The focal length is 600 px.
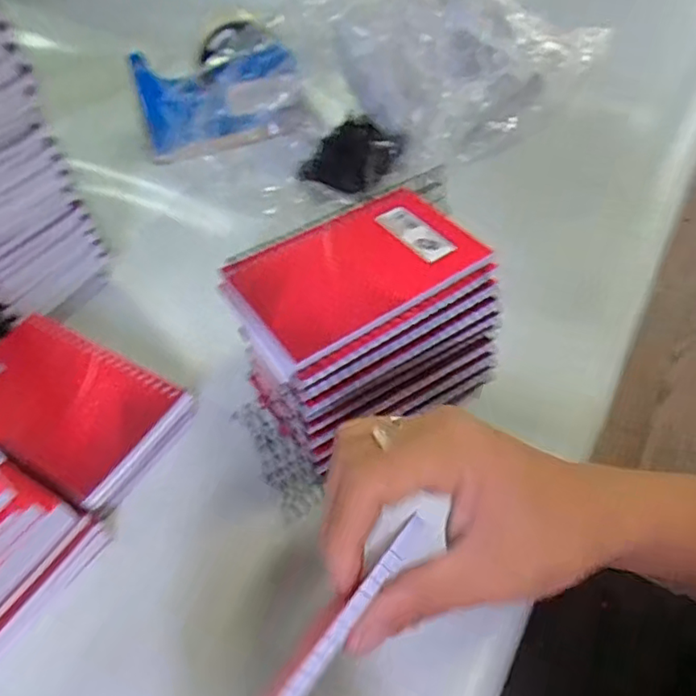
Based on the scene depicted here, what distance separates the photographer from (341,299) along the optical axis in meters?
0.320

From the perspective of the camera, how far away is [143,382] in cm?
35.3

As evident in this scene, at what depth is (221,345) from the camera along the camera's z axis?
0.433 meters

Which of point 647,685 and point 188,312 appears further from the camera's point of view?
point 188,312

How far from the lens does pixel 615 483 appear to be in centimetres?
24.4

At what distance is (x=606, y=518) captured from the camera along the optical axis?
22.7 centimetres

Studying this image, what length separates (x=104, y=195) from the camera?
52.0cm

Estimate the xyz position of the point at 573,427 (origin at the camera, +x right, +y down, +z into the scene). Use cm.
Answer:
(14.8, 5.2, 39.2)

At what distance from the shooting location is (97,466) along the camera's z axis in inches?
12.96

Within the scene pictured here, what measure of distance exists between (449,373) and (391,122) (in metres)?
0.289

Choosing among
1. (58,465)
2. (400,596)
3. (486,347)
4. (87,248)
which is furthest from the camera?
(87,248)

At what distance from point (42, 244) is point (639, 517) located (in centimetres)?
39.3

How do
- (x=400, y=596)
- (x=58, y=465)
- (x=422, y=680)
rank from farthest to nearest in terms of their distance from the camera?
(x=58, y=465), (x=422, y=680), (x=400, y=596)

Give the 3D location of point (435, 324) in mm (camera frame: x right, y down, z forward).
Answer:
(48, -13, 327)

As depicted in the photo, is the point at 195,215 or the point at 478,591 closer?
the point at 478,591

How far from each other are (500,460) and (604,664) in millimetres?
268

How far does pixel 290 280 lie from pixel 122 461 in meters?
0.137

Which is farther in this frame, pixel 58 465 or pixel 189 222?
pixel 189 222

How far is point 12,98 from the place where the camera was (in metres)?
0.353

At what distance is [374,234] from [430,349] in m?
0.073

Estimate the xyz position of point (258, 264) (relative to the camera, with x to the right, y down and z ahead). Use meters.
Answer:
(-0.049, -0.046, 0.329)

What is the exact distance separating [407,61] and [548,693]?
1.539 ft

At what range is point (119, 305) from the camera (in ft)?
1.538
